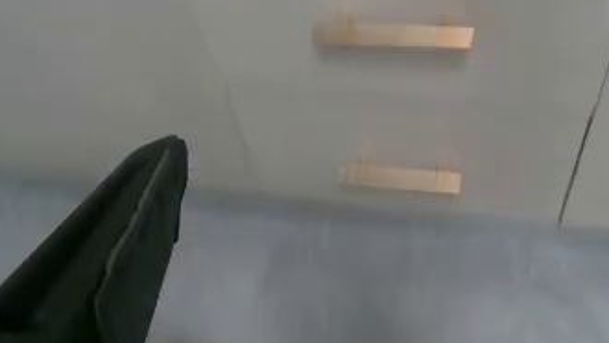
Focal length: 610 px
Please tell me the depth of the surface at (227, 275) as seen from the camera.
888 mm
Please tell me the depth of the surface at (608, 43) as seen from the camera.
519 mm
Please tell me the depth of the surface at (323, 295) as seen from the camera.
837 mm
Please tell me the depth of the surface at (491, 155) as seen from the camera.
687 mm
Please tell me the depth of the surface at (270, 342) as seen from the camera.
814 mm
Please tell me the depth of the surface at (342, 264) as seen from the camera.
857 mm
